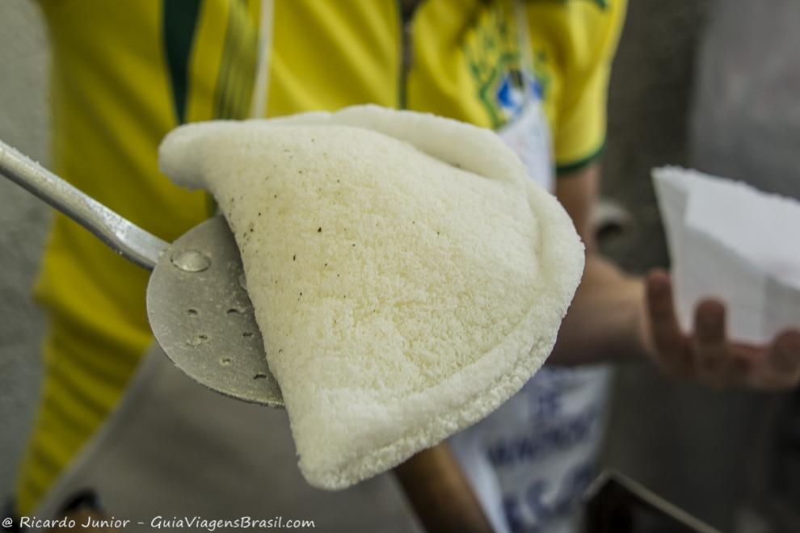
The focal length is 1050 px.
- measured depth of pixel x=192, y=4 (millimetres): 743
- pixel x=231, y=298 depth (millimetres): 529
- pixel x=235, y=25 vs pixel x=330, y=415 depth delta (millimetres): 294
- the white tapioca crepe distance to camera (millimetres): 494
